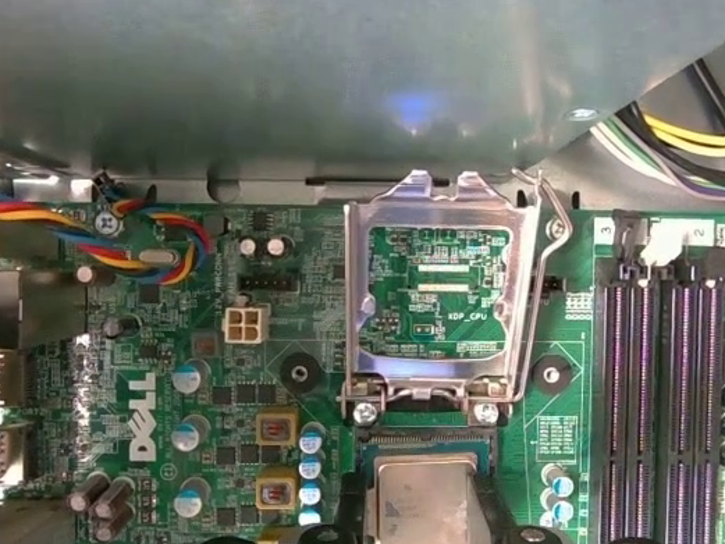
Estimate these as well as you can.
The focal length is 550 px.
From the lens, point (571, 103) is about 8.9 cm away.
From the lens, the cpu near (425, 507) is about 15.6 cm away.
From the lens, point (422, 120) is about 10.1 cm away.
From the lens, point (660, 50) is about 6.6 cm away.
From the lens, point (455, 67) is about 7.4 cm away.
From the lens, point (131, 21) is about 6.3 cm away.
